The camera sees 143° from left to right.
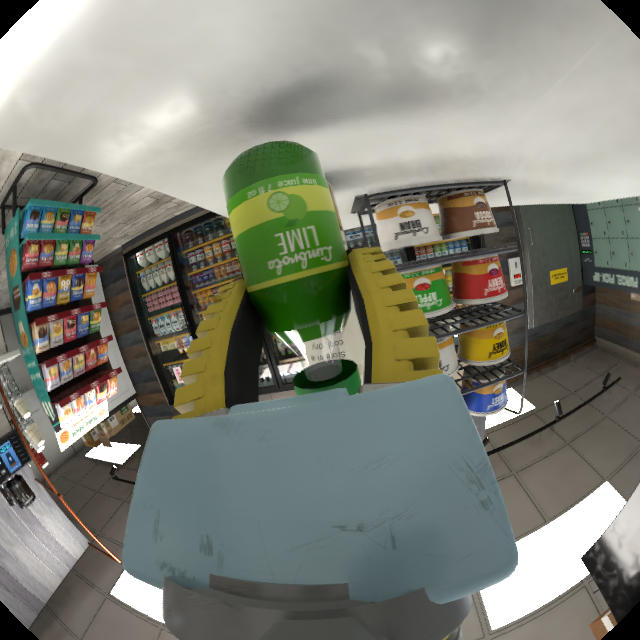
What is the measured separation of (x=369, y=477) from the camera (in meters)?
0.037

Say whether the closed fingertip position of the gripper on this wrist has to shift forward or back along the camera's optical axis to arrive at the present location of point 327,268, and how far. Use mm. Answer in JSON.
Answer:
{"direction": "back", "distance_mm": 31}

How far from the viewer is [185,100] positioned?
0.075m

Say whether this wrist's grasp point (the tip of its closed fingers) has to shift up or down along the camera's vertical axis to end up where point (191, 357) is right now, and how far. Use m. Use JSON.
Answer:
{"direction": "down", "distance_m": 0.033}

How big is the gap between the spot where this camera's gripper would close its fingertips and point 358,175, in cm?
19.0

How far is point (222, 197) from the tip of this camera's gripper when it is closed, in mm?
156

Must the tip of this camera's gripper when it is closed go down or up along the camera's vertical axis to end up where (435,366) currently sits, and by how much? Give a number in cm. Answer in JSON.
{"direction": "down", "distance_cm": 3.1}

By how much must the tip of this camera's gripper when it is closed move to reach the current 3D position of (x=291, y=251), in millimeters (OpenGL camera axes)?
(-2, 11, 36)

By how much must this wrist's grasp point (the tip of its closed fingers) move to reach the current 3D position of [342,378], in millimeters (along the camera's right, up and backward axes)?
(23, -54, -19)

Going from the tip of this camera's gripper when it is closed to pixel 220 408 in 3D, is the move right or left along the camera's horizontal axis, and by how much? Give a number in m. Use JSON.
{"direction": "left", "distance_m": 0.021}

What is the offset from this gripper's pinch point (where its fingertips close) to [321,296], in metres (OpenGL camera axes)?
(0.010, -0.007, 0.029)

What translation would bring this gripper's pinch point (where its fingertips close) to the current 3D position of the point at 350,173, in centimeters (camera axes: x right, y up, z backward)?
(4.2, 13.9, -10.2)

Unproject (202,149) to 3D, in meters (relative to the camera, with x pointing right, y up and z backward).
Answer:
(-0.074, 0.107, -0.124)

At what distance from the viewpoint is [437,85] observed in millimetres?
92

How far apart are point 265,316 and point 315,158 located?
8.1cm

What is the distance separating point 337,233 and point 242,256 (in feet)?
0.150

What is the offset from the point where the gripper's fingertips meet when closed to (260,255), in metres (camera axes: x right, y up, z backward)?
(-0.016, 0.010, 0.034)

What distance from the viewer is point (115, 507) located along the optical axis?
63.31 inches

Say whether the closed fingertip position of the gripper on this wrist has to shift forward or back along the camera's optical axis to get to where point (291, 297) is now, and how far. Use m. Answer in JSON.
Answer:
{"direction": "back", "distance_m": 0.032}

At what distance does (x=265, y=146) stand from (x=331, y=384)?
13.6 centimetres
